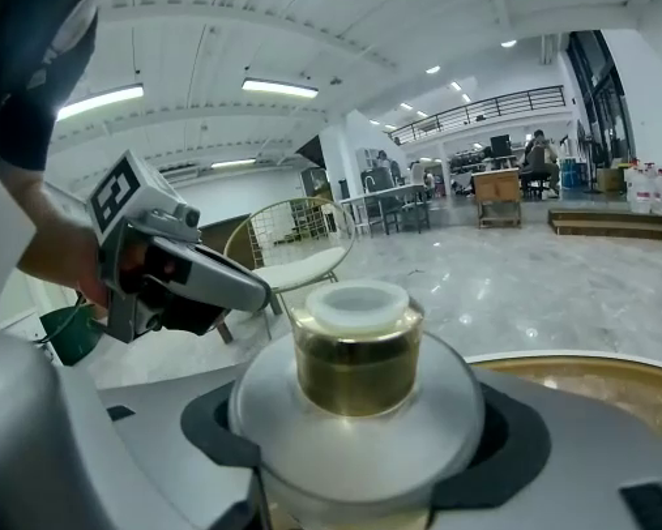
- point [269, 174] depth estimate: 5.54 m
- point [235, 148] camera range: 4.48 m
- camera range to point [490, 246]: 1.60 m
